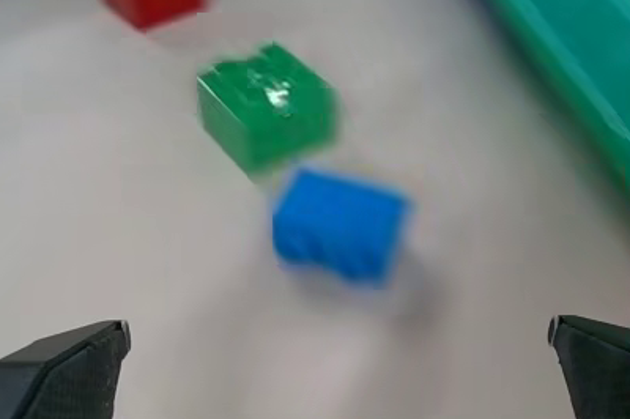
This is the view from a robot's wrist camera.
1. Grasp planning: width of the blue block at pixel [342, 224]? Answer in cm. Roughly is fine.
Around 3 centimeters across.
2. How far is the blue block at pixel [342, 224] from me, looking through this camera? Answer in cm. Roughly is fine.
It's roughly 16 centimeters from the lens.
